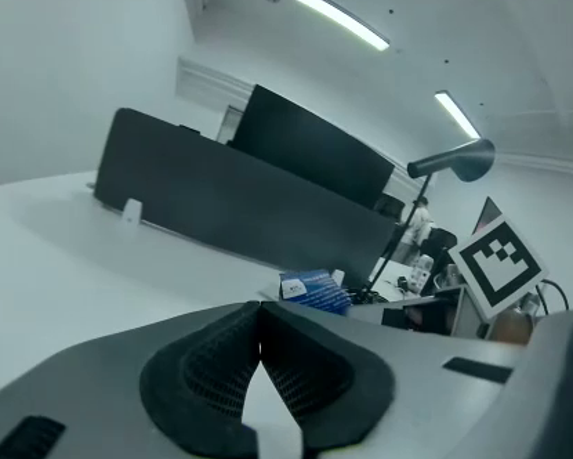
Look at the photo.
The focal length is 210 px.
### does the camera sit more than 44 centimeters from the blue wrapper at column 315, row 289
no

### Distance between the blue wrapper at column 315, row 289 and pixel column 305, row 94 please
356 centimeters

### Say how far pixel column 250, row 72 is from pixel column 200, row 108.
101 centimeters

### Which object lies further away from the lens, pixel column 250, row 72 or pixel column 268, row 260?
pixel column 250, row 72

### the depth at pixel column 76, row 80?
72 centimeters

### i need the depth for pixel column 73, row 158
101 centimeters

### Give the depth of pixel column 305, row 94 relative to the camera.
298 centimeters

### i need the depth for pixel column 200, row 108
286 centimeters

